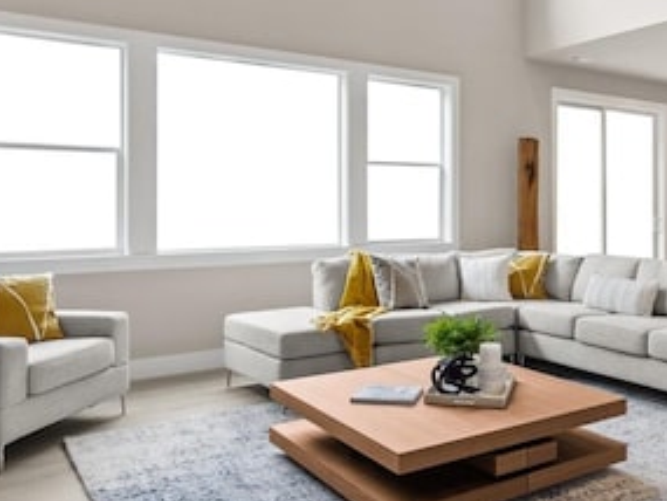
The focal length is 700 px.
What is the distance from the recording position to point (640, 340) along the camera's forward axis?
401 centimetres

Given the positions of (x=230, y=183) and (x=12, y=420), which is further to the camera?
(x=230, y=183)

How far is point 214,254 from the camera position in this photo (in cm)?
549

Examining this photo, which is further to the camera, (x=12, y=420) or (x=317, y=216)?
(x=317, y=216)

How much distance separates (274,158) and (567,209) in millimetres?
3507

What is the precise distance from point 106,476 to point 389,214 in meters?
3.57

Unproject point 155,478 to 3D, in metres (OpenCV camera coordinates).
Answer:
(-0.74, 0.99, 3.36)

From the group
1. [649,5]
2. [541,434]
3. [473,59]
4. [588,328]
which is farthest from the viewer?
[473,59]

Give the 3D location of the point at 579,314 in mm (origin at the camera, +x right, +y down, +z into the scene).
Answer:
(1679, 439, 4608)

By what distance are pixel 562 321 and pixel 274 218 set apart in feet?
8.06

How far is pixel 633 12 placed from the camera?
215 inches

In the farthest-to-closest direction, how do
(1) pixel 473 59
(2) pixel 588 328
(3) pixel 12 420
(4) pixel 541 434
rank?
1. (1) pixel 473 59
2. (2) pixel 588 328
3. (3) pixel 12 420
4. (4) pixel 541 434

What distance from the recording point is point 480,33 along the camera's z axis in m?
6.58

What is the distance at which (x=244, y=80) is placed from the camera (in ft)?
18.5

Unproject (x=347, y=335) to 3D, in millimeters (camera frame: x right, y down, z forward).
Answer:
(115, 524, 4500)

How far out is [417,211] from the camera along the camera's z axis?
6.52 m

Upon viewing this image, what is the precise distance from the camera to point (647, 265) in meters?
4.72

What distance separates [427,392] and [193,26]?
11.2 feet

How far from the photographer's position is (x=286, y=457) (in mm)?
3506

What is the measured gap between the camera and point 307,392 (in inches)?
132

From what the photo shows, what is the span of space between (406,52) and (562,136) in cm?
228

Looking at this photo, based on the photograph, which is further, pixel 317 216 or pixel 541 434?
pixel 317 216

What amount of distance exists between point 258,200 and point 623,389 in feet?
10.2
